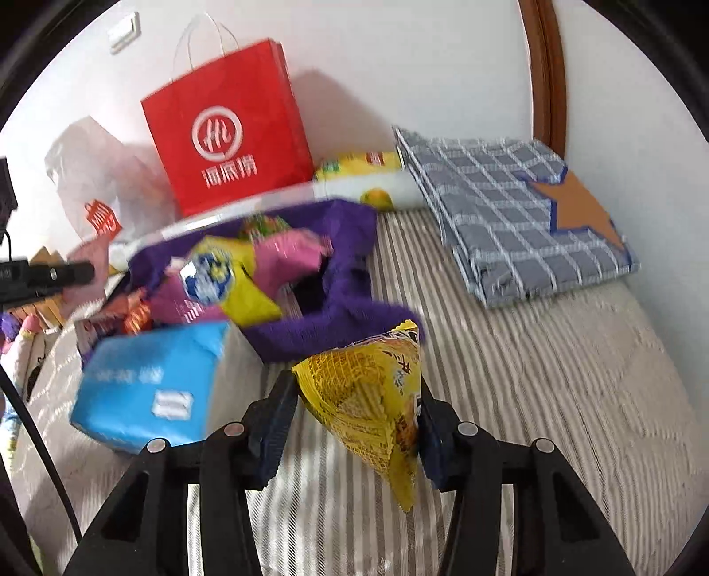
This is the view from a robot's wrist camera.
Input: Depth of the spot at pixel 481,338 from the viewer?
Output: About 18.8 cm.
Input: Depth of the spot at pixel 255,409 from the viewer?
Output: About 8.9 cm.
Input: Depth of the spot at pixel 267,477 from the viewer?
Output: About 7.0 cm.
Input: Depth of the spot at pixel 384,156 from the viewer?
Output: About 39.9 cm.
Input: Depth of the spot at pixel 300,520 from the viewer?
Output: About 11.7 cm.
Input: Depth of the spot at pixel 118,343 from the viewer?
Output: About 15.5 cm.
